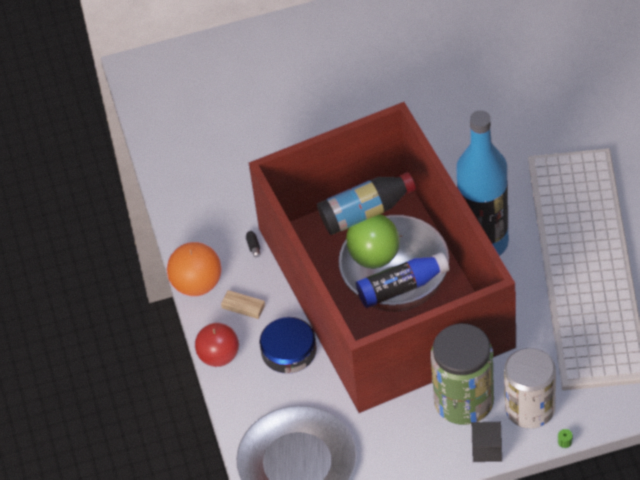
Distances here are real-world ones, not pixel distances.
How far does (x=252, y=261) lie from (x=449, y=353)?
17.24 inches

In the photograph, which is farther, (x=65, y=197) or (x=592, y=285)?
(x=65, y=197)

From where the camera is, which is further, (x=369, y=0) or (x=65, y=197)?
(x=65, y=197)

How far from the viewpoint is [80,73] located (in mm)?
5015

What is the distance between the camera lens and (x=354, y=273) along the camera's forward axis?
3763mm

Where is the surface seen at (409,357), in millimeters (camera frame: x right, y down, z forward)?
(130, 171, 3587)

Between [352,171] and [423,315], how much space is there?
0.377 m

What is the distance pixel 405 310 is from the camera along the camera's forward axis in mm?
3744

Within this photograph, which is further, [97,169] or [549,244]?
[97,169]

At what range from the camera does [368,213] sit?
367.7 cm

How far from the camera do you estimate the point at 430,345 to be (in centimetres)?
358.6

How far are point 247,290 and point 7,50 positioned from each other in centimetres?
145.7

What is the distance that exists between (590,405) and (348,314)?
1.302 ft

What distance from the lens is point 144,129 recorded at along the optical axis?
13.104ft

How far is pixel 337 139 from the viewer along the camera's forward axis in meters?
3.752

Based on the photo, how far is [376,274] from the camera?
11.997ft

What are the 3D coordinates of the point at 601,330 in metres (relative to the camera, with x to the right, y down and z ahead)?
(0.420, 0.135, 3.680)

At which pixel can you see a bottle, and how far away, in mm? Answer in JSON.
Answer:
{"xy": [363, 202], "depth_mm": 3669}
